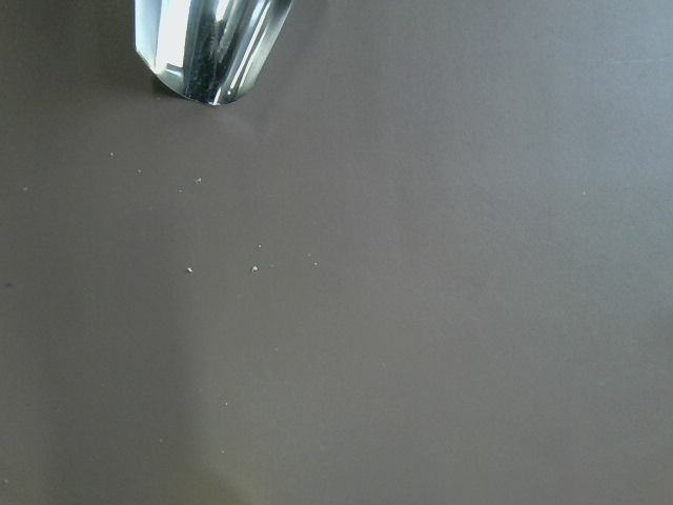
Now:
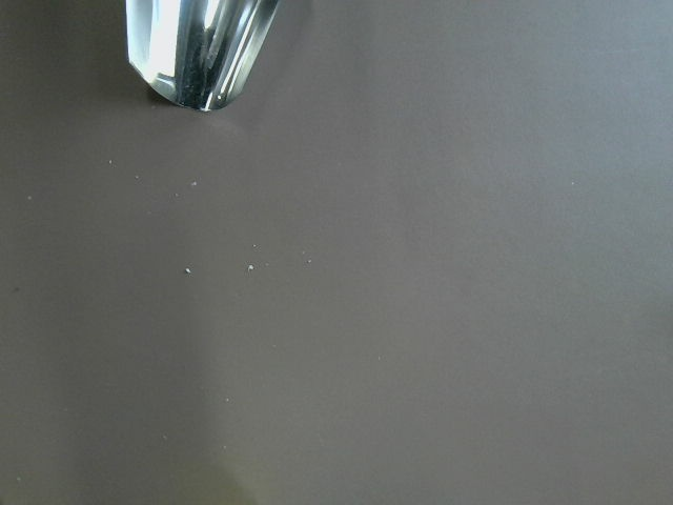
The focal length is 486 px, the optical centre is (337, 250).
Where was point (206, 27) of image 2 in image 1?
[217, 19]
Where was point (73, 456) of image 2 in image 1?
[64, 458]
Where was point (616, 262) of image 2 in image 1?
[623, 274]
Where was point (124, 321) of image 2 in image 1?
[122, 320]
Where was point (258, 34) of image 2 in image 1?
[271, 28]
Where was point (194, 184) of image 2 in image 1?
[198, 181]
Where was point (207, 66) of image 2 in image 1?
[217, 59]
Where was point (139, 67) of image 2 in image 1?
[146, 57]
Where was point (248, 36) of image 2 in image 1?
[261, 30]
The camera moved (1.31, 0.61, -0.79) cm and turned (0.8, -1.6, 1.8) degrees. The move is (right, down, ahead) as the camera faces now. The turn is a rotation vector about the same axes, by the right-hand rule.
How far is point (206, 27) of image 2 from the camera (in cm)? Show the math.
Match in image 1: (217, 19)
Lens distortion: small
Without the rotation = (217, 19) rotated by (-0.8, 1.6, -1.8) degrees = (225, 32)
Parallax in x = 225 - 206 = 19 px
Pixels from centre = 225 - 337 = -112 px
Depth = (focal length * move right - pixels from centre * move ahead) / parallax = (486 * 1.31 - (-112) * (-0.79)) / 19 = (636.66 - 88.48) / 19 = 548.18 / 19 = 28.9 cm
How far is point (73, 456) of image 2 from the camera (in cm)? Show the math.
Match in image 1: (64, 458)
Lens distortion: small
Without the rotation = (64, 458) rotated by (-0.8, 1.6, -1.8) degrees = (87, 471)
Parallax in y = 471 - 456 = 15 px
Pixels from centre = 471 - 250 = 221 px
Depth = (focal length * move down - pixels from centre * move ahead) / parallax = (486 * 0.61 - 221 * (-0.79)) / 15 = (296.46 - (-174.59)) / 15 = 471.05 / 15 = 31.4 cm
